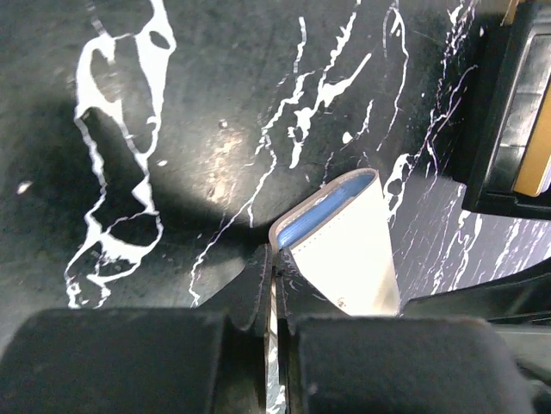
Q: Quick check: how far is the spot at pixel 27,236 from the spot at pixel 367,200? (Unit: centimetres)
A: Straight line: 13.8 cm.
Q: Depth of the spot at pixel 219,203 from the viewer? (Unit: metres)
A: The depth is 0.134 m.
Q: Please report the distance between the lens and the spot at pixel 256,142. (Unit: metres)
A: I'd say 0.134 m.
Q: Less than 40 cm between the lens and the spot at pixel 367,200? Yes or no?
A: yes
